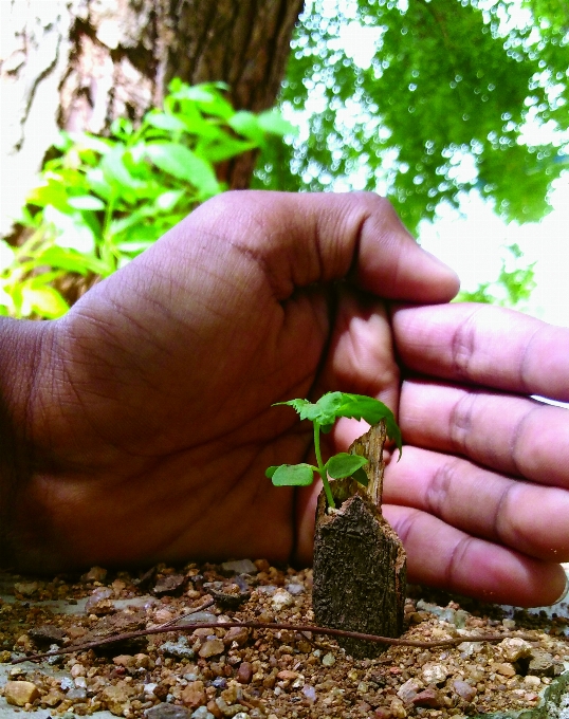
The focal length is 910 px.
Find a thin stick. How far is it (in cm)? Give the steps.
Position in the image: (270, 626)
Edges: (12, 660), (528, 634)
Span in pixels = √((528 - 12)² + (660 - 634)²) = 517 px
True span ≈ 12.8 cm
Distance = focal length · true span / span in pixels = 910 · 12.8 / 517 = 22.5 cm
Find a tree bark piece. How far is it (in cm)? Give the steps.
Position in the image: (359, 557)
Edges: (359, 439), (359, 657)
Span in pixels = 657 - 439 = 218 px
True span ≈ 5.6 cm
Distance = focal length · true span / span in pixels = 910 · 5.6 / 218 = 23.4 cm
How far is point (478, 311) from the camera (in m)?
0.292
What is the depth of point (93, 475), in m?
0.291
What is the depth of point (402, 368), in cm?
31.5
